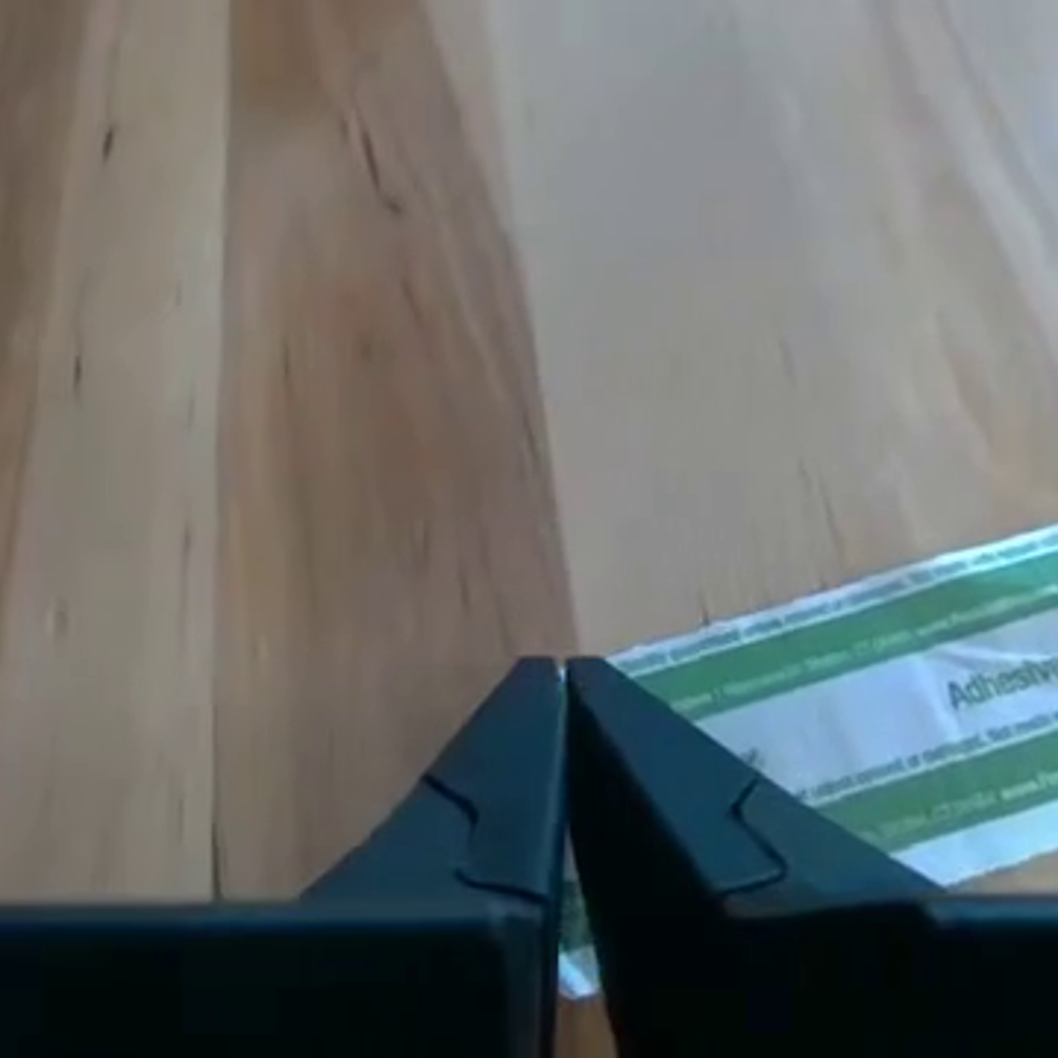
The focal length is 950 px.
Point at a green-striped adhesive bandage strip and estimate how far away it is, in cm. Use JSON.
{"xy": [968, 700], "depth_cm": 10.5}
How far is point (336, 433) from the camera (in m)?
0.117
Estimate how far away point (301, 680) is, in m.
0.106
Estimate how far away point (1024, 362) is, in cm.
12.1
